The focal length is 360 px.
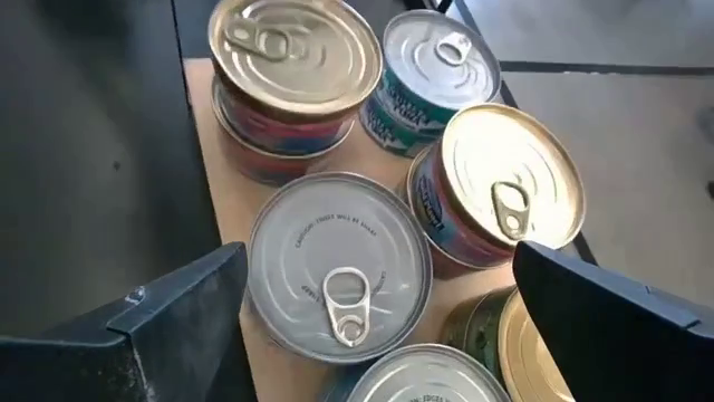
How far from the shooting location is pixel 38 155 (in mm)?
248

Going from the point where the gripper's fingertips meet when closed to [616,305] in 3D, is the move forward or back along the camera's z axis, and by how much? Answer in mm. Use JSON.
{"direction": "back", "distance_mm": 38}

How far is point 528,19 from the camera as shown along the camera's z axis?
2064 millimetres

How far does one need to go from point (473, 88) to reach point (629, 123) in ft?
7.41

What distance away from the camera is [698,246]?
1.72m

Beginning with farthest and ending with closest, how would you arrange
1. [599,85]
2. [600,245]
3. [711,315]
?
1. [599,85]
2. [600,245]
3. [711,315]

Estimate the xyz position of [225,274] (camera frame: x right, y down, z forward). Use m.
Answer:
(-0.032, 0.019, 0.090)

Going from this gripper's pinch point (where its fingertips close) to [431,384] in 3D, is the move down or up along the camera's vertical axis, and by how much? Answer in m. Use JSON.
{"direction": "down", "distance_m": 0.063}

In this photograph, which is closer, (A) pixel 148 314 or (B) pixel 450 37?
(A) pixel 148 314

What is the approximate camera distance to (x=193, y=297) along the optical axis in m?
0.08

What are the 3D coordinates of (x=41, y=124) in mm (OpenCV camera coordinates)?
(-224, -53, 257)

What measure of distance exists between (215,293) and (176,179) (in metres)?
0.21

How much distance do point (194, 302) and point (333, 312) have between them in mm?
89

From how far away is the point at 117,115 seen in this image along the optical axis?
0.910 feet

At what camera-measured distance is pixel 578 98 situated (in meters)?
1.91

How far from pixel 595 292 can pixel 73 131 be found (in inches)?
12.73

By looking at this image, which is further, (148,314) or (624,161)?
(624,161)

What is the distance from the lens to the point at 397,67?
231 mm

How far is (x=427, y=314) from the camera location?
230mm

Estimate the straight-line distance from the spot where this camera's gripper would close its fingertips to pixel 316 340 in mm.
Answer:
65

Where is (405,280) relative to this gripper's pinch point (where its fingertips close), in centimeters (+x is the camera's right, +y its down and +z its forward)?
(1.4, 2.1, 6.7)

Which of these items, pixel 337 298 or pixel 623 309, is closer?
pixel 623 309

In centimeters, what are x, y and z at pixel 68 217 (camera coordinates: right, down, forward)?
(-18.9, 1.2, 23.8)

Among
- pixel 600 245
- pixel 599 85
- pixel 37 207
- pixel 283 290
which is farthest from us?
pixel 599 85

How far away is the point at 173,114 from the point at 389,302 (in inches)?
9.23

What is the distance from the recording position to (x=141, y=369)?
2.39 inches
